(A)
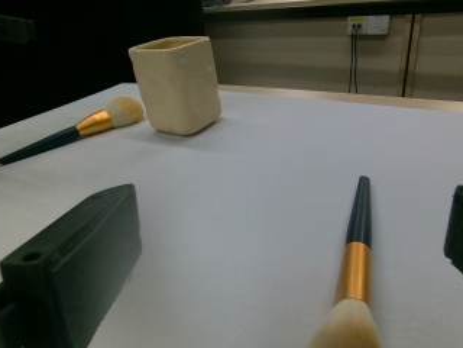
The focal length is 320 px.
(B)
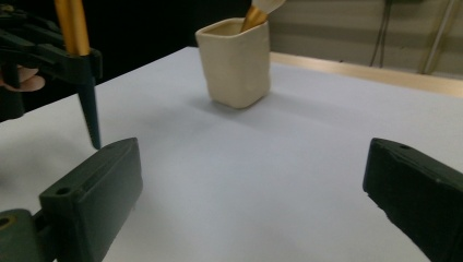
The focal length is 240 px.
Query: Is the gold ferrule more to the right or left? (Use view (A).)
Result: Right
